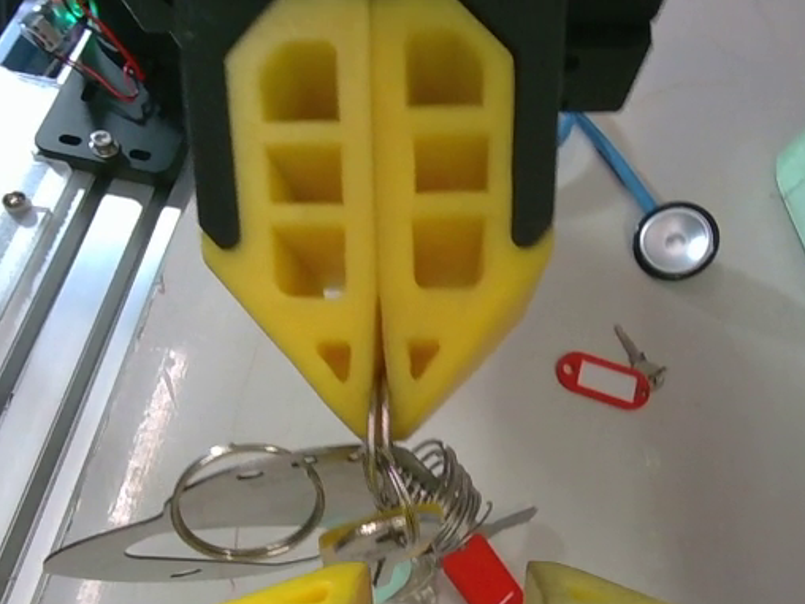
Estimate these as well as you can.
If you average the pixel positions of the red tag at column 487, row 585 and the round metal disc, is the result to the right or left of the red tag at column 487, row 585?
Right

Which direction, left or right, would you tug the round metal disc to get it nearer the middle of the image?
Left

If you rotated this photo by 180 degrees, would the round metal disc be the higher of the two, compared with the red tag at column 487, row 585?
No

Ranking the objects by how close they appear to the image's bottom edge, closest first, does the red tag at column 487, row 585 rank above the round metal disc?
Yes

